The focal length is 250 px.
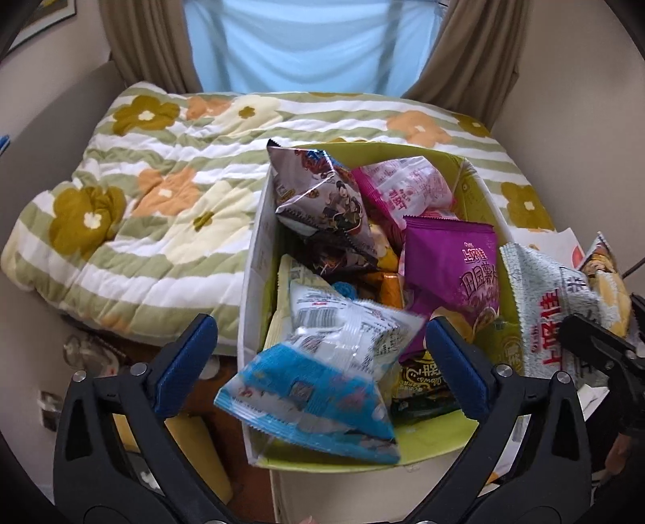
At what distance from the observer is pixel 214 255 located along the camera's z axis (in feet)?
1.67

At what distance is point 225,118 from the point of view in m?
0.80

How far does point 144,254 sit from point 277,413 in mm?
567

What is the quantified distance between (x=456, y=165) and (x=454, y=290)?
0.20m

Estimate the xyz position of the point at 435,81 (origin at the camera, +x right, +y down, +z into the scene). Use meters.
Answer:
(0.585, -0.862, 0.979)

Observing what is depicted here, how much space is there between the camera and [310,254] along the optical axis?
240 mm

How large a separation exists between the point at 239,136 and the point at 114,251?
0.56m

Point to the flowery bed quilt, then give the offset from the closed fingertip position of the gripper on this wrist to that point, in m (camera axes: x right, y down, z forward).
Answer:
[161,194], offset (-0.470, -0.190, 0.471)

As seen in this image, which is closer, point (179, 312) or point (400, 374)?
point (400, 374)

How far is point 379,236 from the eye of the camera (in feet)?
0.85

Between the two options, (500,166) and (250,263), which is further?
(500,166)

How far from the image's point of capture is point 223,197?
610 mm

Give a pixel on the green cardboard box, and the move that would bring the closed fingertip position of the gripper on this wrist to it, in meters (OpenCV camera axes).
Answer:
(476, 190), offset (0.190, -0.106, 0.128)

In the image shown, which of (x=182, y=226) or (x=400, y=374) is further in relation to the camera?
(x=182, y=226)

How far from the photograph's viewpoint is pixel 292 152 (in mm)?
226

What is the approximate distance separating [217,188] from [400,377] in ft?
2.05

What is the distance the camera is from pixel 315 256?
23.8 cm

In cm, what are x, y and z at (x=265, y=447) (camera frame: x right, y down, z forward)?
(-3.8, 13.3, 12.2)

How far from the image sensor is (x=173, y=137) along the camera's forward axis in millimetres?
714
